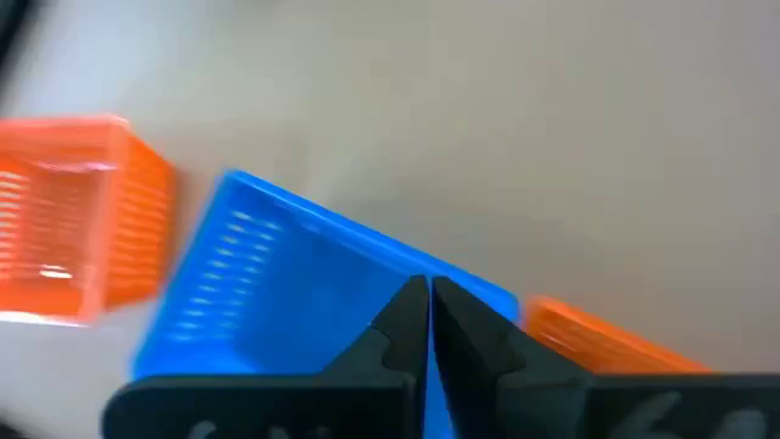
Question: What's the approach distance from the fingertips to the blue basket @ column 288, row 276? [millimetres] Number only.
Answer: 137

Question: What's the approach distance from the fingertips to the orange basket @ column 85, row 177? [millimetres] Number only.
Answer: 189

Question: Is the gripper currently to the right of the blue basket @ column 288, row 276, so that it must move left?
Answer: yes

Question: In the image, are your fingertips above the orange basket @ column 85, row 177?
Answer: no

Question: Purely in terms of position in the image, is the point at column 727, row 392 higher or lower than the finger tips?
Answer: lower

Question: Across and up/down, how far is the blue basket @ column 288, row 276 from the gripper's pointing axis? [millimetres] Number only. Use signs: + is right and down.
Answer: [-80, 67]

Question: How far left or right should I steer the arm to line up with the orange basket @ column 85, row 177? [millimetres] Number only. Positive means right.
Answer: -241

